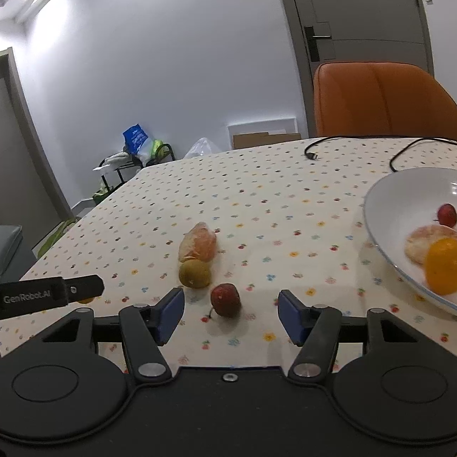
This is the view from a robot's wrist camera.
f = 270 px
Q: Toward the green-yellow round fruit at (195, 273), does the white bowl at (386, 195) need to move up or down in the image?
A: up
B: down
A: B
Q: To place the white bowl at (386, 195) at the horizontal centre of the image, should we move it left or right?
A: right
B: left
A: B
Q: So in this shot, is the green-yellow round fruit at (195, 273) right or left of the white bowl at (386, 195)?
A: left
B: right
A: A
